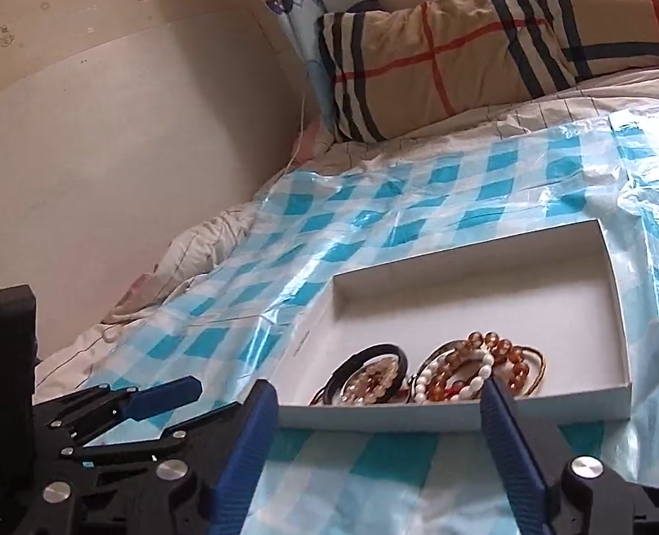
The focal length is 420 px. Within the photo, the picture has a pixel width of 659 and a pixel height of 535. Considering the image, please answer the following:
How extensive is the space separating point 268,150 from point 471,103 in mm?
684

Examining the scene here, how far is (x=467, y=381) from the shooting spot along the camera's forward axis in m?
0.270

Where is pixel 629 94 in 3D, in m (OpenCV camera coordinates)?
(0.546, -0.337, 0.578)

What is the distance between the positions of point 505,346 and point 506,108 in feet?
2.454

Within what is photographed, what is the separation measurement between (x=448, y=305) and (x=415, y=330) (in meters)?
0.040

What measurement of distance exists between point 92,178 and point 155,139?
21.7cm

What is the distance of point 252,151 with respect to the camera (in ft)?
4.171

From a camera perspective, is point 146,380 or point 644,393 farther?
point 146,380

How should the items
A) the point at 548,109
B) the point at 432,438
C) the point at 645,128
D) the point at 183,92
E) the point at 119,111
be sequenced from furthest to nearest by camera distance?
the point at 183,92
the point at 119,111
the point at 548,109
the point at 645,128
the point at 432,438

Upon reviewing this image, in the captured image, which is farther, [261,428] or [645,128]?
[645,128]

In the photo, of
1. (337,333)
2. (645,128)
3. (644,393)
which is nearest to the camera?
(644,393)

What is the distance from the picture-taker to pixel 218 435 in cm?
9.2

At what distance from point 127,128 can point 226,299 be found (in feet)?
2.100

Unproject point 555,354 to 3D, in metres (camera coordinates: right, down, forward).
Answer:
(0.163, 0.063, 0.265)

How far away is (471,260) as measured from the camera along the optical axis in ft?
1.260

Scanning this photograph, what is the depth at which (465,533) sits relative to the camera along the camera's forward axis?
19.0 centimetres

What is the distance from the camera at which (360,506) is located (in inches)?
9.51

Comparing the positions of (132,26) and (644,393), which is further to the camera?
(132,26)

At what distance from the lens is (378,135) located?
3.508ft

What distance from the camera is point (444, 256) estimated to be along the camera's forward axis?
39.7 cm

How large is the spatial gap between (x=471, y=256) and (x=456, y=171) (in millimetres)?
382

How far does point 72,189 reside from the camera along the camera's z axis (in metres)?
0.846

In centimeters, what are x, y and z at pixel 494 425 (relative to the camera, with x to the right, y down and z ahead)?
(4.2, 4.0, 9.5)
